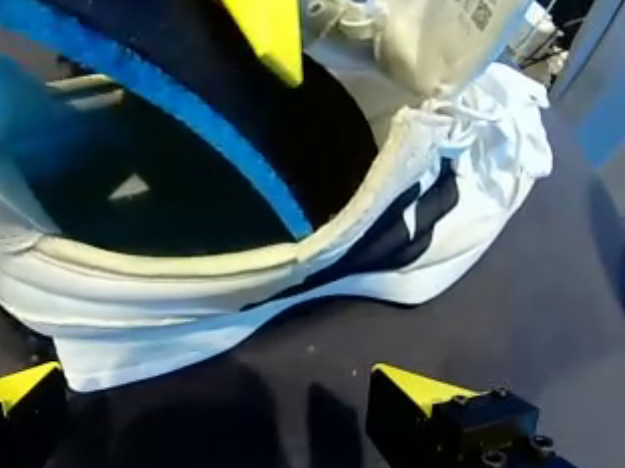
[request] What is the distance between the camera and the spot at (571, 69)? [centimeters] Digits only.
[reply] 61.0
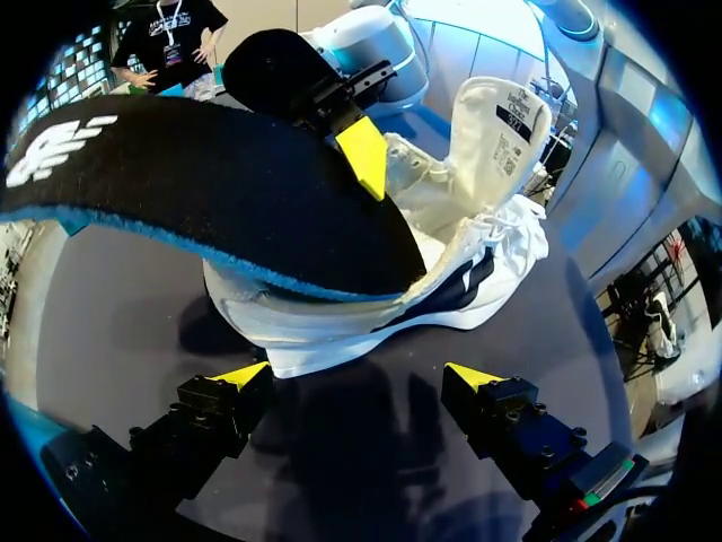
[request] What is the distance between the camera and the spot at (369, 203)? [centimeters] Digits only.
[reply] 10.7
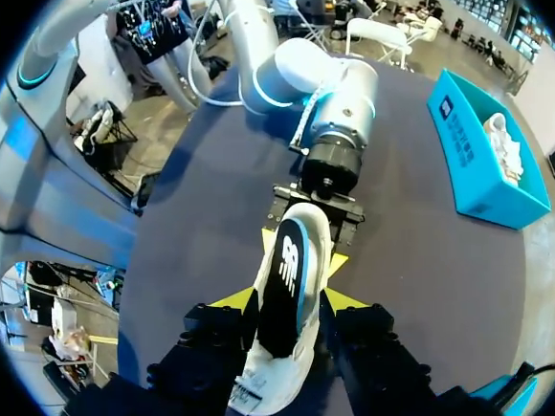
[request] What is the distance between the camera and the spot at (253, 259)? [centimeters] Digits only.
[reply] 30.3
